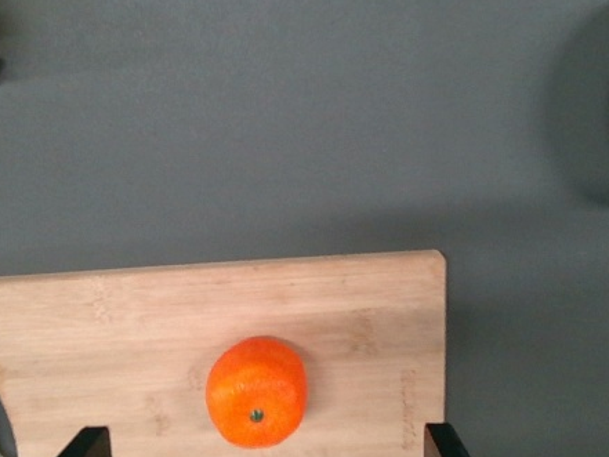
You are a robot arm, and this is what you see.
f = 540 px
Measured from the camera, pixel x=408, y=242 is fifteen inches away.
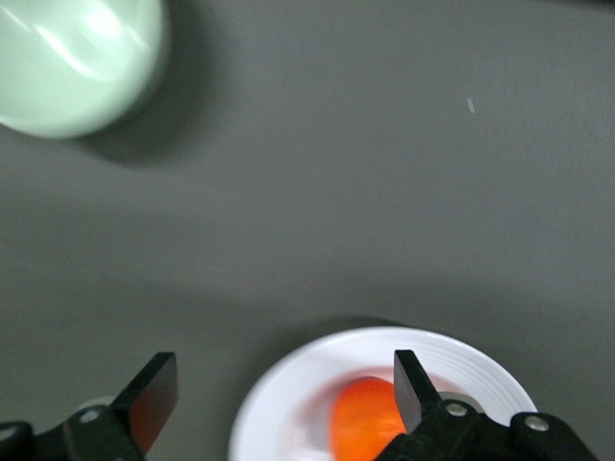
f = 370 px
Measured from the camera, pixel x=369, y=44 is nine inches away.
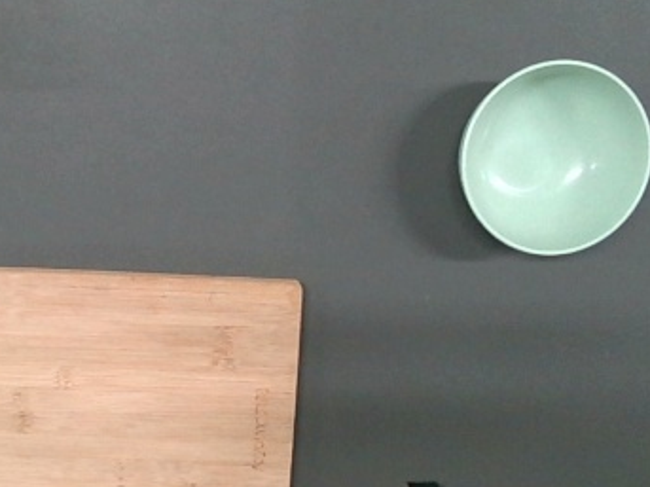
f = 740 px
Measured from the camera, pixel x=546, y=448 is twenty-five inches away.
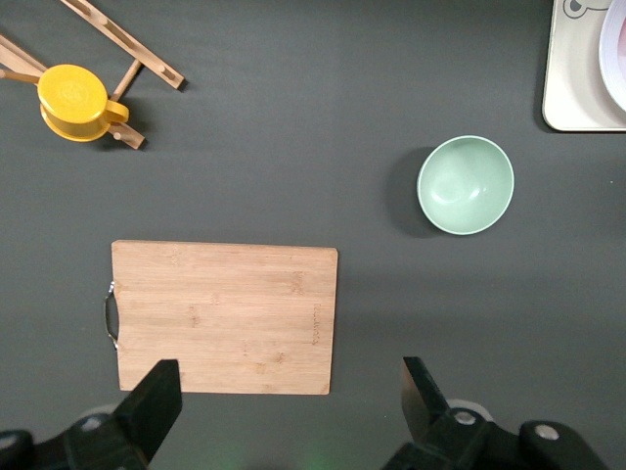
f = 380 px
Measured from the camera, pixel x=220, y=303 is twenty-three inches away.
